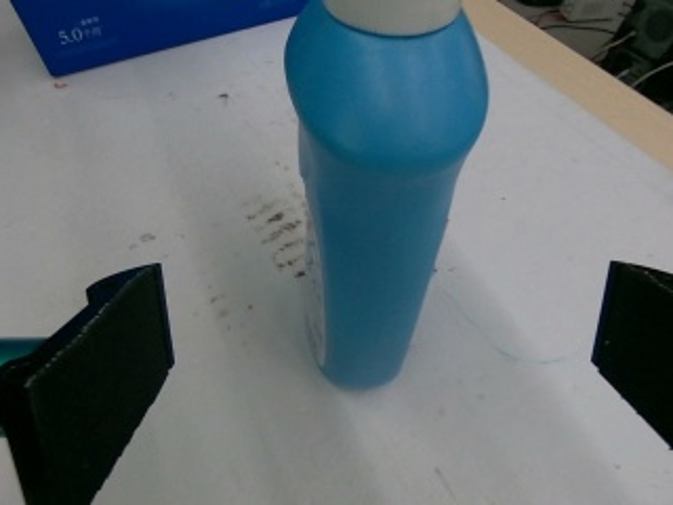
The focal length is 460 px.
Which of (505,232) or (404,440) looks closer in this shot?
(404,440)

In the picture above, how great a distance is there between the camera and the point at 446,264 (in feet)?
0.890

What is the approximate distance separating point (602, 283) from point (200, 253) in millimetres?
236

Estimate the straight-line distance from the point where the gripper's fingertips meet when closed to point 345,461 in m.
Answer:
0.128

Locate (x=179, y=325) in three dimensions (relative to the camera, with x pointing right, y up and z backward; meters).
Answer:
(-0.084, -0.039, -0.244)

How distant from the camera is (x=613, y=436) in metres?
0.216

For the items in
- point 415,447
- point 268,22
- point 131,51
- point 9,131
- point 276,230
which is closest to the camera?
point 415,447

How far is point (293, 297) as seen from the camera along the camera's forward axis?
25.5 centimetres

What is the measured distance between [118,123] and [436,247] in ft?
0.946

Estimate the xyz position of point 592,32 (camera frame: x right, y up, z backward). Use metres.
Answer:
(0.867, 0.746, -1.549)

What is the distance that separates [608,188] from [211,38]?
0.344 m

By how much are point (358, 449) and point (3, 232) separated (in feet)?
0.815

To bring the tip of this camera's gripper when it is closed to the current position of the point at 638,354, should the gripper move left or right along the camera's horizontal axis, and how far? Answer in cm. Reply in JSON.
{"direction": "right", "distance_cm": 4.8}

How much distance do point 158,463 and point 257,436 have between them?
45 mm

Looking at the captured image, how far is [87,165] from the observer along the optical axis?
312 millimetres

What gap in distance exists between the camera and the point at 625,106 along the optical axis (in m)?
0.385

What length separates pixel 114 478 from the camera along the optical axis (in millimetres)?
200

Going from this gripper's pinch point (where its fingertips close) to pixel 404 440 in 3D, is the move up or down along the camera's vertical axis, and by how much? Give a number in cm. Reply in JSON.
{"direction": "down", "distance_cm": 8.0}

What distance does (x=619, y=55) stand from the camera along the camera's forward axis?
125.4 cm

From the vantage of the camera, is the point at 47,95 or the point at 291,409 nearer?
the point at 291,409

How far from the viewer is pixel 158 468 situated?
20.3 cm

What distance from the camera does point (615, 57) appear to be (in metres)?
1.267

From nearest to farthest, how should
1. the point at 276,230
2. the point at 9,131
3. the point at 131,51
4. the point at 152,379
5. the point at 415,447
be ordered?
the point at 152,379 < the point at 415,447 < the point at 276,230 < the point at 9,131 < the point at 131,51

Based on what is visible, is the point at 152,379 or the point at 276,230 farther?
the point at 276,230

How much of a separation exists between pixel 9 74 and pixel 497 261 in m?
0.408

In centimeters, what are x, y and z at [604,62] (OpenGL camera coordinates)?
(75.9, 53.9, -129.4)

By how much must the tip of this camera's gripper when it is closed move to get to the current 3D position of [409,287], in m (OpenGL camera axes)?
(0.016, -0.003, -0.039)
